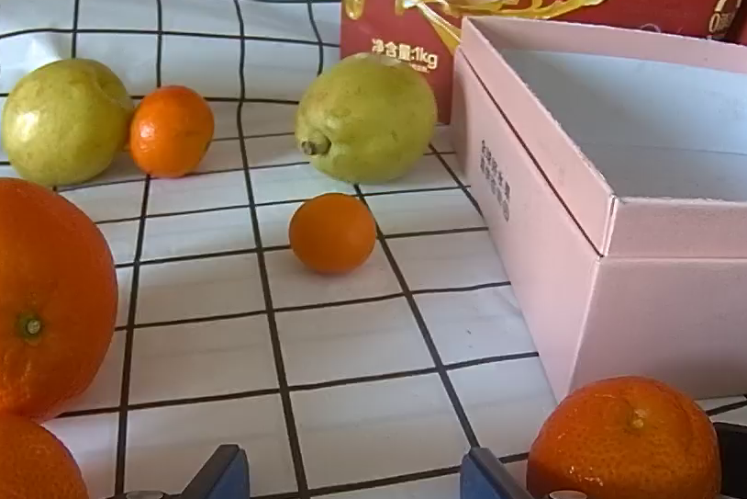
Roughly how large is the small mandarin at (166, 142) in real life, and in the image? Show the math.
Actual size ~ 4.3 cm
Edges: (154, 177), (187, 88)
Size in pixels = sqrt((187 - 154)**2 + (177 - 88)**2) = 95 px
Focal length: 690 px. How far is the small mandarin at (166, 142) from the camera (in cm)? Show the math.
Distance = focal length * actual size / size in pixels = 690 * 4.3 / 95 = 31.2 cm
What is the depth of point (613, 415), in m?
0.138
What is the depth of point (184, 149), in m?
0.297
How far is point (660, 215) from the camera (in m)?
0.155
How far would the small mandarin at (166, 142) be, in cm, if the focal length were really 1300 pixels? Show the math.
Distance = focal length * actual size / size in pixels = 1300 * 4.3 / 95 = 58.8 cm
